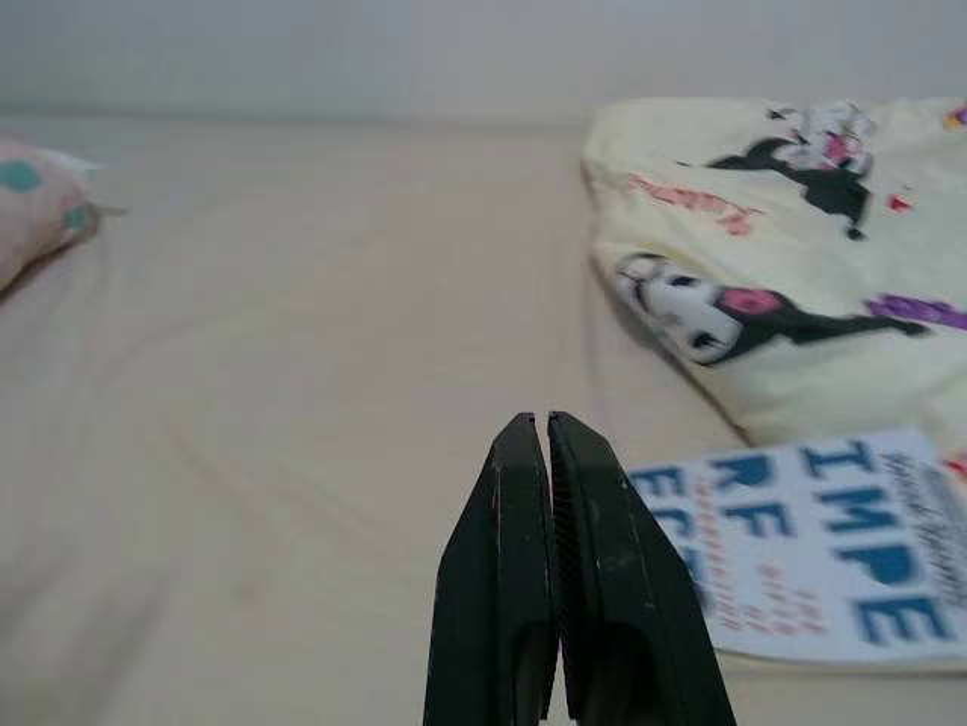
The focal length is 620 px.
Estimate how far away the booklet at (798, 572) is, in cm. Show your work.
Actual size ~ 14.1 cm
Edges: (798, 446), (798, 661)
Size in the image = 661 - 446 = 215 px
Depth = focal length * actual size / size in the image = 620 * 14.1 / 215 = 40.7 cm
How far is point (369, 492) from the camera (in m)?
0.46
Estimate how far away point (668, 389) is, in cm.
52.5
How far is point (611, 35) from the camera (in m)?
0.84
